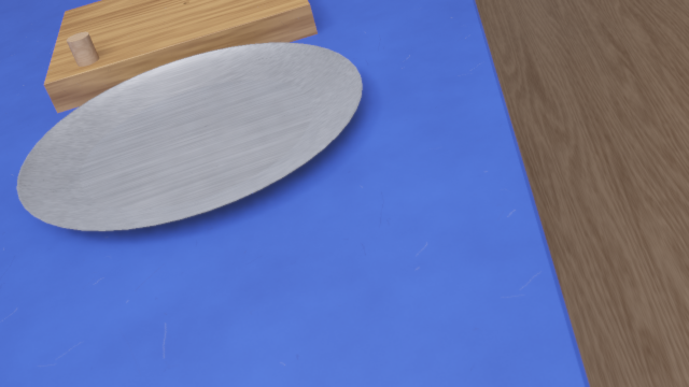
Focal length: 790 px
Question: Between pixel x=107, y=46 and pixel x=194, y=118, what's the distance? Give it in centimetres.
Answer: 14.8 cm.

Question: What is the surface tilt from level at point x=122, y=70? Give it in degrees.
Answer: 90°.

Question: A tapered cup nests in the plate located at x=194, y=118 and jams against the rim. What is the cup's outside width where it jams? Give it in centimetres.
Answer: 22.3 cm.

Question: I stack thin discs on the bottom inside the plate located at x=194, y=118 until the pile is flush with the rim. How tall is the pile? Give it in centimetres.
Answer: 1.2 cm.

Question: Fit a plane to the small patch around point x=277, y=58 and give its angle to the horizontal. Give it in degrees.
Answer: 19°.

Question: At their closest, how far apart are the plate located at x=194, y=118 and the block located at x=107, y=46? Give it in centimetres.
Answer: 0.8 cm.

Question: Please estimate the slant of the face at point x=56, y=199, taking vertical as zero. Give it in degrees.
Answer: 73°.

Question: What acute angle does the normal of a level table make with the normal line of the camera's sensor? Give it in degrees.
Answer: 57°.

